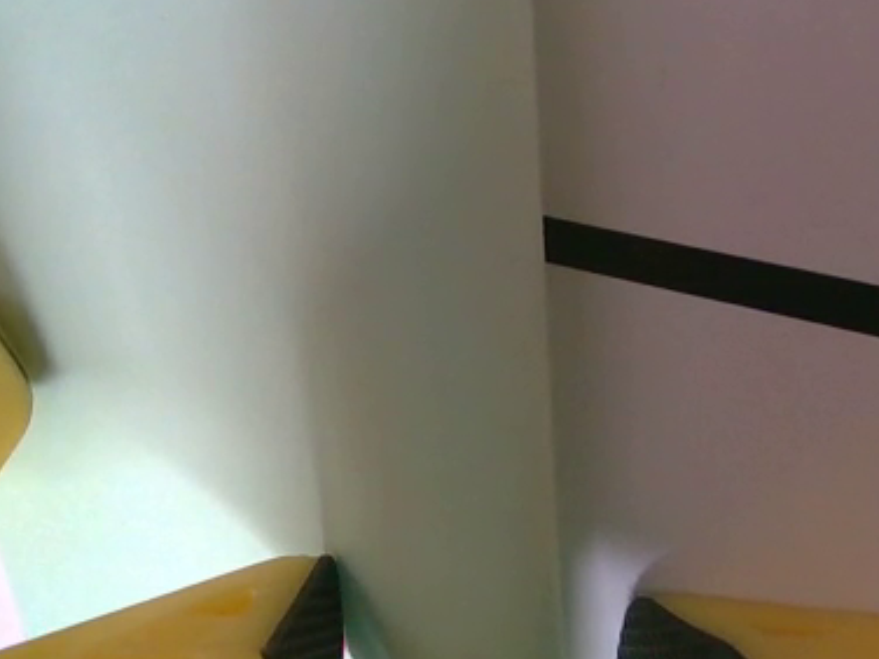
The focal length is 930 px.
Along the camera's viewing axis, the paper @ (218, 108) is 7.2 centimetres out.
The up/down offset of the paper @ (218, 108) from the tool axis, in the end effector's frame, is 5.1 centimetres up.
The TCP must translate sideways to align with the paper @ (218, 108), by 2.4 centimetres to the left.
